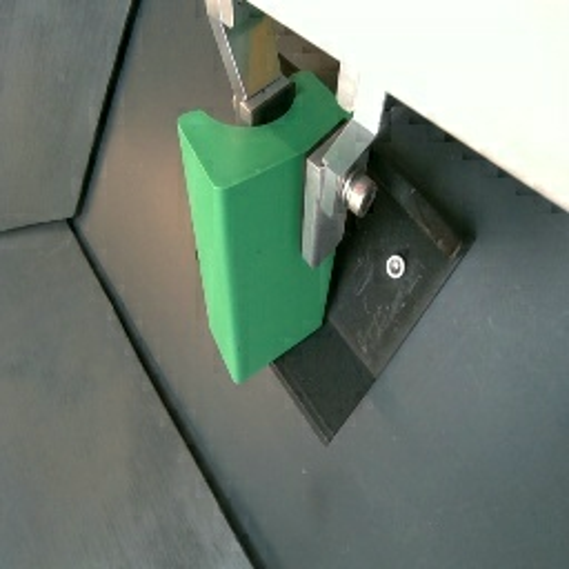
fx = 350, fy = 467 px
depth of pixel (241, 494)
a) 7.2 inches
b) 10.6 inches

b) 10.6 inches

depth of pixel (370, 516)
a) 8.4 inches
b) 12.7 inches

a) 8.4 inches

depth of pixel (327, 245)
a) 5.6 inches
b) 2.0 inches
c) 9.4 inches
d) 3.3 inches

a) 5.6 inches

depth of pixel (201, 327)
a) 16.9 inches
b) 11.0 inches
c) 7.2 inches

b) 11.0 inches

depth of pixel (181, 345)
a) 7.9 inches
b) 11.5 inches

b) 11.5 inches

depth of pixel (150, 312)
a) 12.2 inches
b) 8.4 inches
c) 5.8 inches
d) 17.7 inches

a) 12.2 inches

